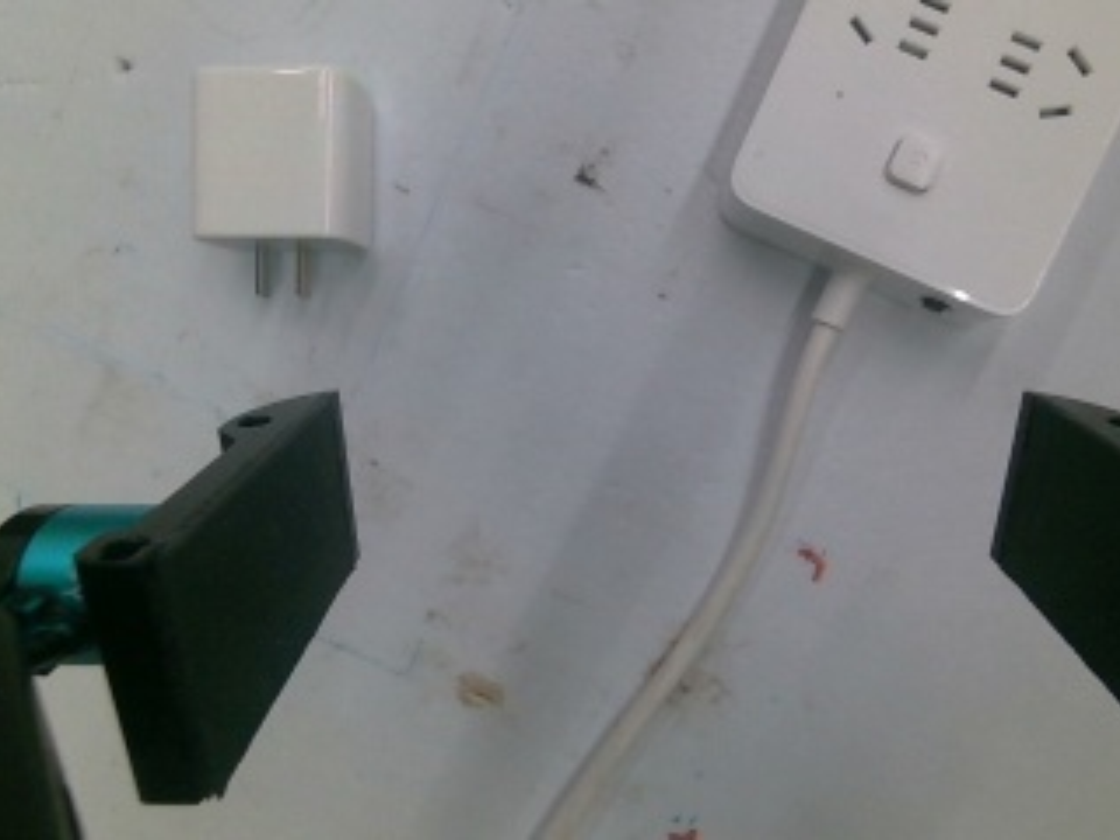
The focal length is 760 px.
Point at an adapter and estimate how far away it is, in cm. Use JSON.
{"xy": [285, 155], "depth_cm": 21.4}
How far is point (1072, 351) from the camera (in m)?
0.222
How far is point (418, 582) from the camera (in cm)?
24.3
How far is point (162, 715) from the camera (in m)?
0.068
